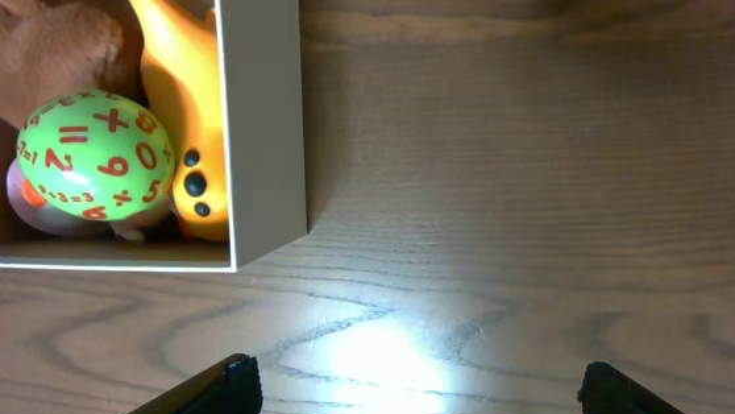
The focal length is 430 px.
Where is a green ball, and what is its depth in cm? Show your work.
Position in the image: (95, 150)
Edges: (75, 93), (117, 219)
Span in pixels = √((117 - 75)² + (219 - 93)²) = 133 px
Physical span ≈ 6.2 cm
Distance from the camera = focal length · physical span / span in pixels = 430 · 6.2 / 133 = 20.0 cm
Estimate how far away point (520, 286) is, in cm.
30.1
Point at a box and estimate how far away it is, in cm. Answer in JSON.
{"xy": [256, 21], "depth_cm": 22.1}
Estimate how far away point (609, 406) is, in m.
0.08
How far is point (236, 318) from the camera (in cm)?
32.5
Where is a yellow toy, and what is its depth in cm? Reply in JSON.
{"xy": [179, 66], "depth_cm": 23.3}
